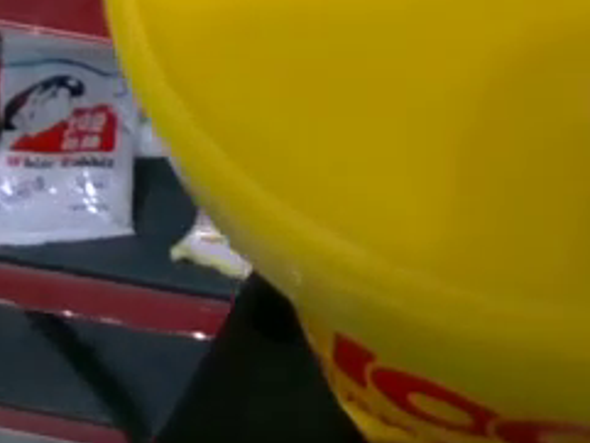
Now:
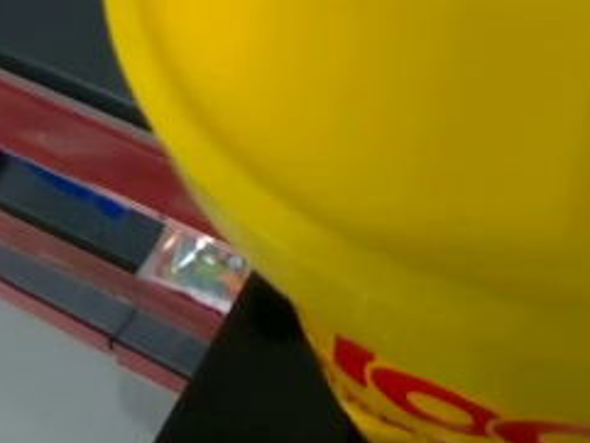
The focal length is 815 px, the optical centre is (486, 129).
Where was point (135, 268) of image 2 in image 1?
out of view
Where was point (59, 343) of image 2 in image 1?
out of view
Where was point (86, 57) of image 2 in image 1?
out of view
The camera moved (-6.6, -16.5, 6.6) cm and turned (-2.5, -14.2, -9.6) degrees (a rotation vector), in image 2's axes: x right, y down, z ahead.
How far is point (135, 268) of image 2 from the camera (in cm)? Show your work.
In image 1: out of view, so can't triangulate
Estimated depth ≈ 76.2 cm
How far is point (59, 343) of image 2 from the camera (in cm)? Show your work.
In image 1: out of view, so can't triangulate
Estimated depth ≈ 124.0 cm
